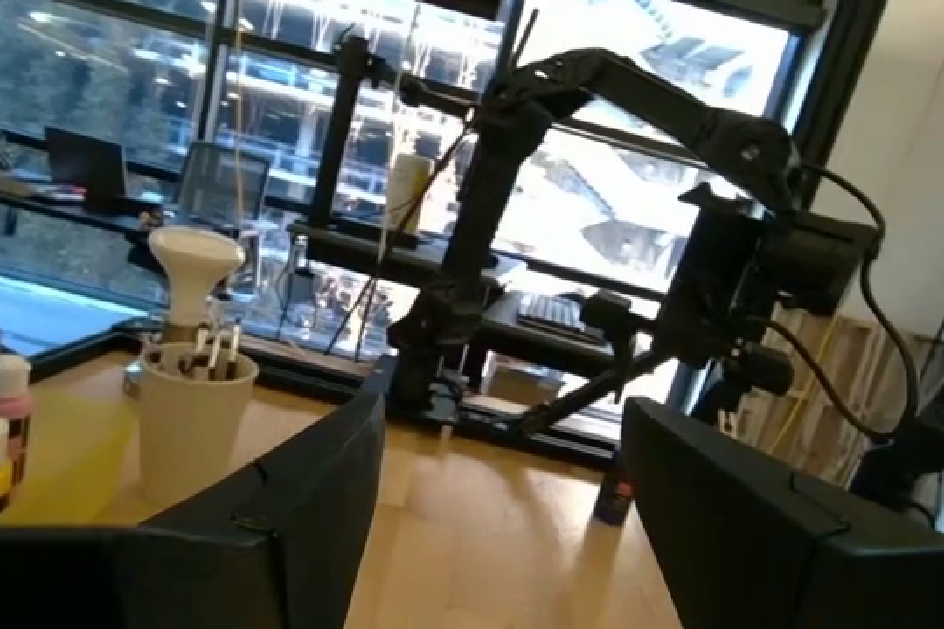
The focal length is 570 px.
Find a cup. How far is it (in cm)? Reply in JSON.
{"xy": [193, 409], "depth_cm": 39.7}
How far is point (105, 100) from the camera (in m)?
3.21
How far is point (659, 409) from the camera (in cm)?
9.6
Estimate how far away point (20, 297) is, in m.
3.07
